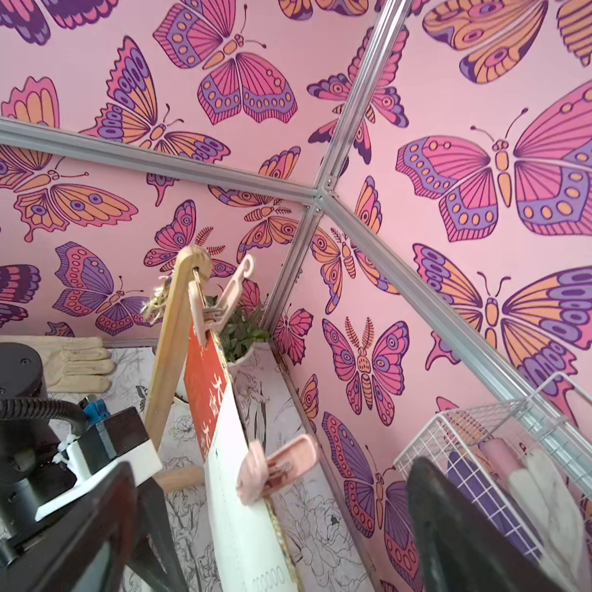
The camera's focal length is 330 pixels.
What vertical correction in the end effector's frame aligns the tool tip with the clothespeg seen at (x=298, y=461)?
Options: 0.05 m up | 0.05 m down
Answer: 0.05 m down
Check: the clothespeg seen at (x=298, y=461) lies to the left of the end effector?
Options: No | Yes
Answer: No
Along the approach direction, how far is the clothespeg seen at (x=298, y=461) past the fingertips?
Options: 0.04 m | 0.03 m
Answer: 0.04 m
